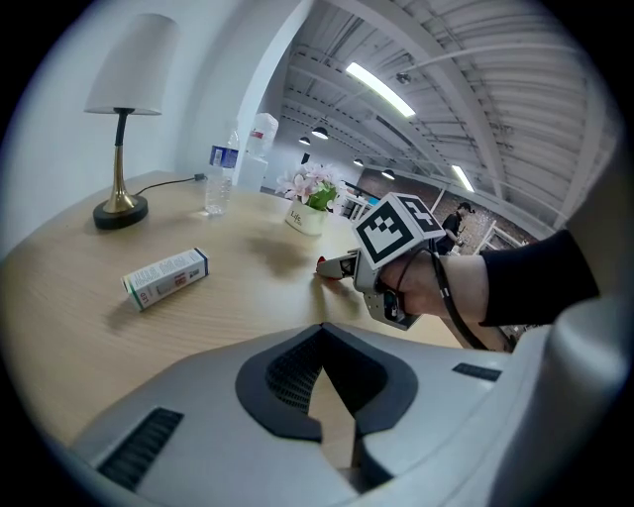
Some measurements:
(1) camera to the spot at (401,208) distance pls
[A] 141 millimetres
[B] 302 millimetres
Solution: A
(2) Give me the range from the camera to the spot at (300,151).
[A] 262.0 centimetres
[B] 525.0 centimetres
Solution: B
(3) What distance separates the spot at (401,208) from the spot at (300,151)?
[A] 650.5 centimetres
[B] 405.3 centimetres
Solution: A
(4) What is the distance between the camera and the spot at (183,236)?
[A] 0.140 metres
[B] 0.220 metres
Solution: B
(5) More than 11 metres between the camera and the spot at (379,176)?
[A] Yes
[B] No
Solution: B
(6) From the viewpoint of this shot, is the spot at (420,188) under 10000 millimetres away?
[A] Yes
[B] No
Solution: A
